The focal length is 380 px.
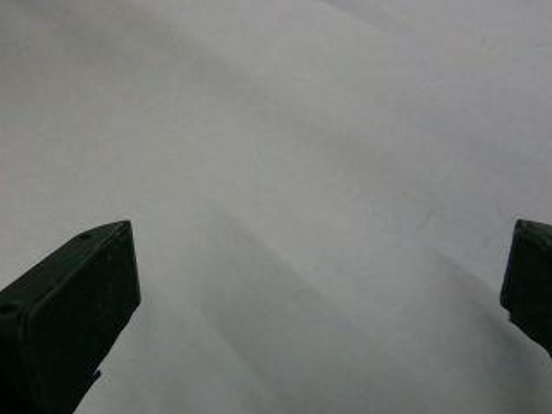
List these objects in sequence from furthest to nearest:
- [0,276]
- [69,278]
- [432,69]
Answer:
1. [432,69]
2. [0,276]
3. [69,278]

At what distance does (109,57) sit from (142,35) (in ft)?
0.065

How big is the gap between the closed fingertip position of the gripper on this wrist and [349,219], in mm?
19

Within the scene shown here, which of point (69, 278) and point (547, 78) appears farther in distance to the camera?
point (547, 78)

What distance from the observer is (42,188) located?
0.147 m

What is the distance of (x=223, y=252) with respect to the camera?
0.126 m

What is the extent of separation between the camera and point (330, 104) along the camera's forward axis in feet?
0.491

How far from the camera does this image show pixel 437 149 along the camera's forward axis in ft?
0.439

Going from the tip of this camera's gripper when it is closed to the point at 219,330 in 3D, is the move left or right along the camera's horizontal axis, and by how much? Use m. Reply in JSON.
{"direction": "left", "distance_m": 0.028}

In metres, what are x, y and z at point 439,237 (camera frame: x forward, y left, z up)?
(0.119, -0.052, -0.010)

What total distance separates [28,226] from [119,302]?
8.4 centimetres

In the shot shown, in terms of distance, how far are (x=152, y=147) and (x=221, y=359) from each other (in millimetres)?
86

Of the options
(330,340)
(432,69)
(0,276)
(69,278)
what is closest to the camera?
(69,278)

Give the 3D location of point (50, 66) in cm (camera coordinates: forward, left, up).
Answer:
(18.3, 10.9, 6.8)

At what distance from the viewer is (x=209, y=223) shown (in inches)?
5.18

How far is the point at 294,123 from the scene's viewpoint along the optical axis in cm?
14.8

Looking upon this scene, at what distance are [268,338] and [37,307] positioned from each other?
0.067m

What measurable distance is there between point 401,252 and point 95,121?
0.135 metres

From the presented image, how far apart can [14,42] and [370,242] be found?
0.207 metres

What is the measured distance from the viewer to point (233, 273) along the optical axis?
122 millimetres

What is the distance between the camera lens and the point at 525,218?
0.118 meters

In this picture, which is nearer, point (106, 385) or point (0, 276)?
point (106, 385)

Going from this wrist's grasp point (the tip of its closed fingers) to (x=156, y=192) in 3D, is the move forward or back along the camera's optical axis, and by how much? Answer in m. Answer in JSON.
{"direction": "forward", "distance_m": 0.028}

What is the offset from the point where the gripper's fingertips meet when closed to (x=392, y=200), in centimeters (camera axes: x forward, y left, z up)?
(1.5, -2.8, 0.8)

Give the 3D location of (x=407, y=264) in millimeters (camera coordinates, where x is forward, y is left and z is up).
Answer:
(116, -41, -18)

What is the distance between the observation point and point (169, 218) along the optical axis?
5.29 inches
